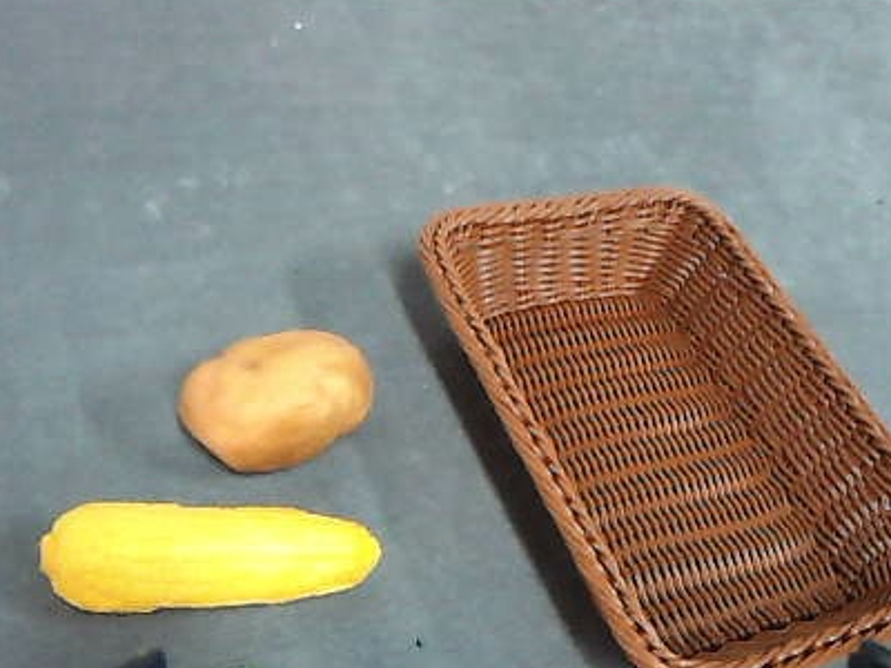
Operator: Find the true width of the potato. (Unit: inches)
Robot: The width of the potato is 3.4 inches.
